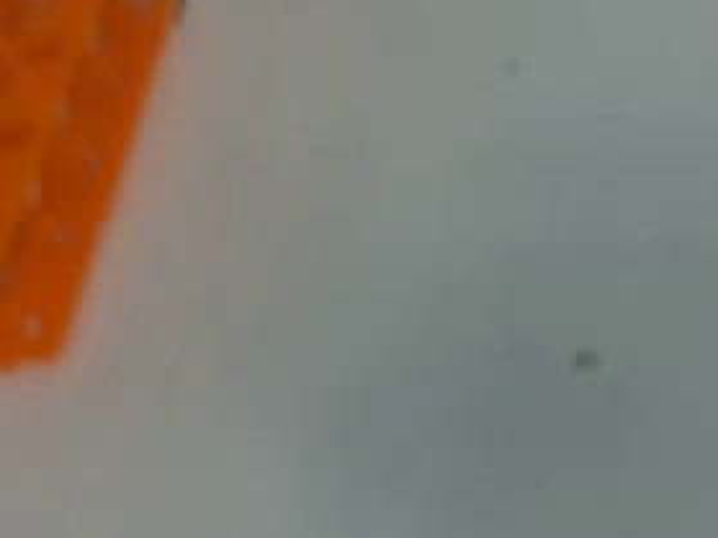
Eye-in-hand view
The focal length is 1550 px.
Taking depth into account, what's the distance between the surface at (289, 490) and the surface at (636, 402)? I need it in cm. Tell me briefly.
They're about 10.3 centimetres apart.
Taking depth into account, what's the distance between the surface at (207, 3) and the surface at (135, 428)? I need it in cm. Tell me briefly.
They're about 18.9 centimetres apart.
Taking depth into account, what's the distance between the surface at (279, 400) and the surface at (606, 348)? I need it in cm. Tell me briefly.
They're about 9.8 centimetres apart.
